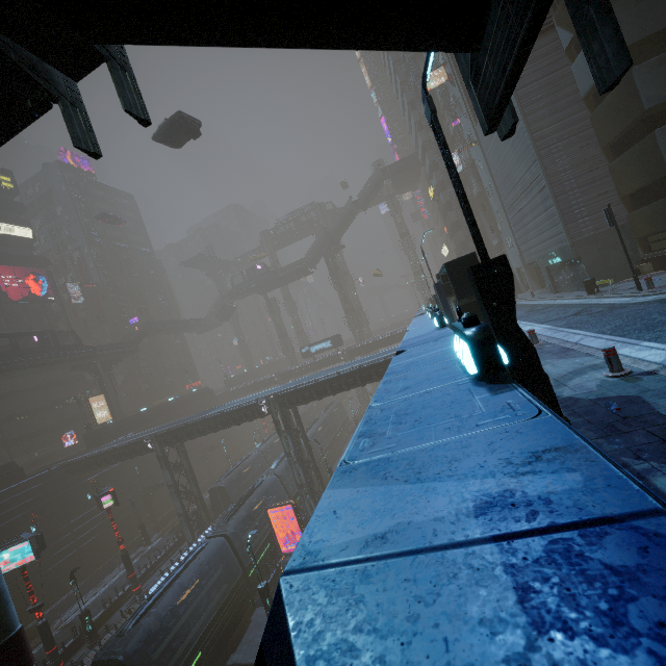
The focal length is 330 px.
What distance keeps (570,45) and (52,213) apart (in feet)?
258

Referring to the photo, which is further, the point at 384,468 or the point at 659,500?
the point at 384,468

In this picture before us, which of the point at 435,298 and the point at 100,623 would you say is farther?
the point at 100,623

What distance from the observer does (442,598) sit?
2.82 feet

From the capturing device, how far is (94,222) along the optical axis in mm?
65188

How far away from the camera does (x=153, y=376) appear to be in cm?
6581

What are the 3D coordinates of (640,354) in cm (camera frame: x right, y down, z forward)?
(695, 48, 752)

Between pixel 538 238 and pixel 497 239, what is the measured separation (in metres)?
16.4

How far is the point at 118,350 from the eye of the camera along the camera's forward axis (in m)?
48.2

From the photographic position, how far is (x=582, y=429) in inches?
208

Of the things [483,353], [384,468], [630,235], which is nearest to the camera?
[384,468]

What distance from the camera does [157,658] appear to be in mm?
17375

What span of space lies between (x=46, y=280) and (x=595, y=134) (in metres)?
66.5

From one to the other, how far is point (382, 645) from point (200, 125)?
29317mm

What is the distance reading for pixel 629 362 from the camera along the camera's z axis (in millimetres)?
7191

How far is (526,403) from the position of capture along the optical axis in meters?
1.90

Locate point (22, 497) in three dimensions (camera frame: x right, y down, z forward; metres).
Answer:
(-30.02, 15.94, 32.19)

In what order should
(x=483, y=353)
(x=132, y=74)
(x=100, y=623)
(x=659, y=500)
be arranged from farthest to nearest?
(x=100, y=623) > (x=132, y=74) > (x=483, y=353) > (x=659, y=500)

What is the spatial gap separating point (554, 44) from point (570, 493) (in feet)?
90.7

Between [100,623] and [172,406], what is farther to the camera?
[172,406]

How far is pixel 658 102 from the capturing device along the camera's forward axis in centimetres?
1502

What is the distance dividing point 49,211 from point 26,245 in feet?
46.0

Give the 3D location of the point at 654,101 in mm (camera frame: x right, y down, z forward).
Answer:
(14514, -10468, 15055)
